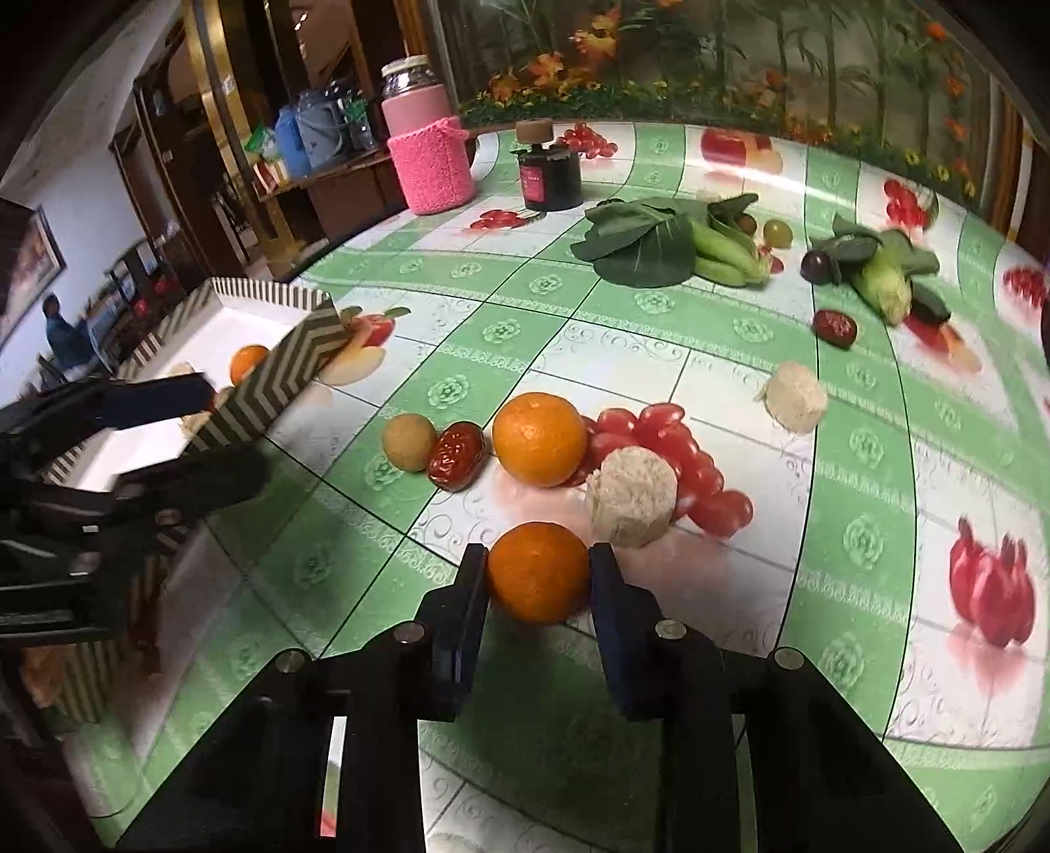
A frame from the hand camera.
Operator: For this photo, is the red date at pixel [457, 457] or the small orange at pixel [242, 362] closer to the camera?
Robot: red date
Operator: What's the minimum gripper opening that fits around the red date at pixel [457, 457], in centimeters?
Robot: 1.9
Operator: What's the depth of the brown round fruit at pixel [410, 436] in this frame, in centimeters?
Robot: 15.0
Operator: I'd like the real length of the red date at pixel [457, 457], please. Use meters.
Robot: 0.028
